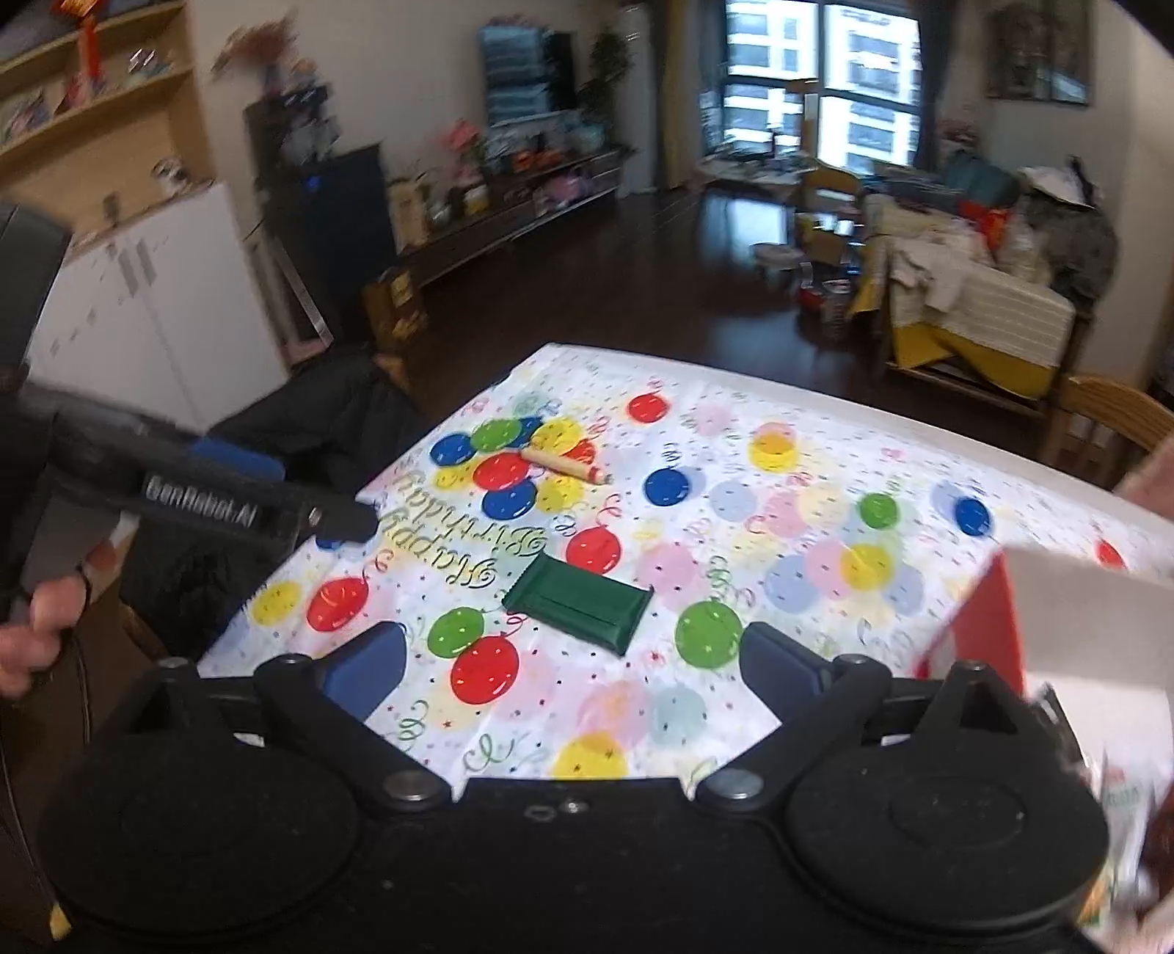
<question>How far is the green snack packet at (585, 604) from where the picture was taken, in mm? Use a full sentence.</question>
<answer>Looking through the camera, the green snack packet at (585, 604) is about 350 mm away.</answer>
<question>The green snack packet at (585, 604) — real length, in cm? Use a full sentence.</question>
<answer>At full length, the green snack packet at (585, 604) measures close to 8.5 cm.</answer>
